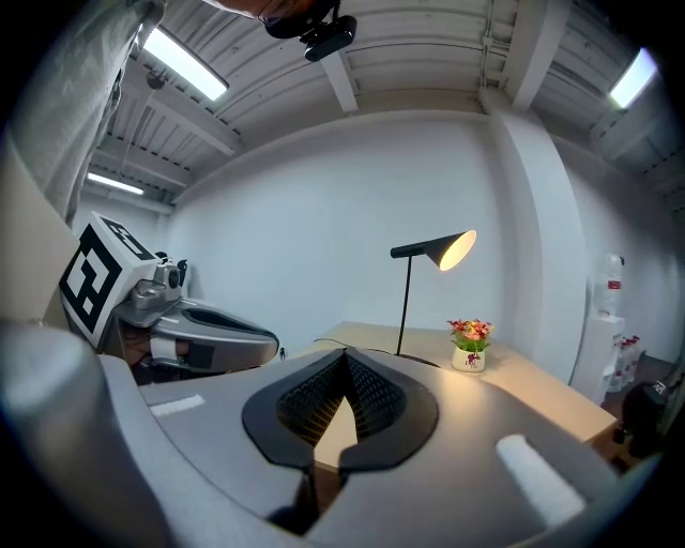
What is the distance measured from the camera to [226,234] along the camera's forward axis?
1.682 metres

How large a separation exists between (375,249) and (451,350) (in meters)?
0.780

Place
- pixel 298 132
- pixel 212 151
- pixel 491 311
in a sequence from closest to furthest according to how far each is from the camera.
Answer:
pixel 491 311
pixel 298 132
pixel 212 151

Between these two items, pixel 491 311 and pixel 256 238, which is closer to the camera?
pixel 491 311

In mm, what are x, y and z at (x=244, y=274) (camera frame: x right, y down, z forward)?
(-1041, 35, 1531)

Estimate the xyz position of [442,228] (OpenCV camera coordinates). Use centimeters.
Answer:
(68.3, -29.6, 100.0)

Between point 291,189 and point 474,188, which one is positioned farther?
point 291,189

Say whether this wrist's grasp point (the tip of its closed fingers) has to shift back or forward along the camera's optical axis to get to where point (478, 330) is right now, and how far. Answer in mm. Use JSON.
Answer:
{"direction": "forward", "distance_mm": 333}

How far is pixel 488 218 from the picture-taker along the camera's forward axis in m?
0.895

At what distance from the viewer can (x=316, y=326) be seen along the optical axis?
4.051 ft

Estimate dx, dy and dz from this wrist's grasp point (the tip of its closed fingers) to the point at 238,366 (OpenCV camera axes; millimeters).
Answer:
(-81, 26, 1)

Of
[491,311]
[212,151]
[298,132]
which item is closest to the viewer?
[491,311]

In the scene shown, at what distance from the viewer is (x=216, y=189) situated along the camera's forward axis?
1.870 metres

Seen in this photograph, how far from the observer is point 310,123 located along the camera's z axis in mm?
1398

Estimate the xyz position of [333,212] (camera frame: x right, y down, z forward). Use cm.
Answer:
(-8.7, -47.5, 125.8)

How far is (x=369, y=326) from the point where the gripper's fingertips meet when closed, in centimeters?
99.1

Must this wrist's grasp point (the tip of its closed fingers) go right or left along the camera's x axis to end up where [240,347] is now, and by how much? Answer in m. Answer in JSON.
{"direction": "left", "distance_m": 0.075}

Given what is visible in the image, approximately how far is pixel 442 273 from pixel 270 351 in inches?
44.09

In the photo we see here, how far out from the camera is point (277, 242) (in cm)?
141.0

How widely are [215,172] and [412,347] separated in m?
3.324

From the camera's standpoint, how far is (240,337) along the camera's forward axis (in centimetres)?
11.2

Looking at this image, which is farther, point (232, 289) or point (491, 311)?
point (232, 289)

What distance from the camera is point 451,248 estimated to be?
38.7 cm

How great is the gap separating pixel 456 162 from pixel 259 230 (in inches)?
73.82

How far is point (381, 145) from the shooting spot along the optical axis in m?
1.175

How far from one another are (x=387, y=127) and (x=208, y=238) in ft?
8.308

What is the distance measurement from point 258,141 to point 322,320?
2.351 m
